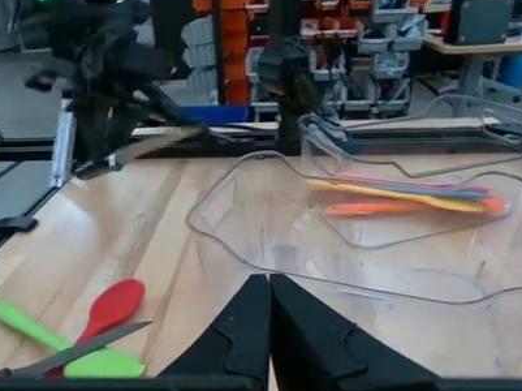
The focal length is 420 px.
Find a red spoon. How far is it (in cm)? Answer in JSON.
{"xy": [116, 303], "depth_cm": 39.2}
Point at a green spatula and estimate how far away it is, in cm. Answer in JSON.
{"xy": [108, 364], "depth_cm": 31.8}
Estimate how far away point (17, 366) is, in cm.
34.6
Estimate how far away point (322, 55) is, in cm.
219.4
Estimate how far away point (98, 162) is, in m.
0.487
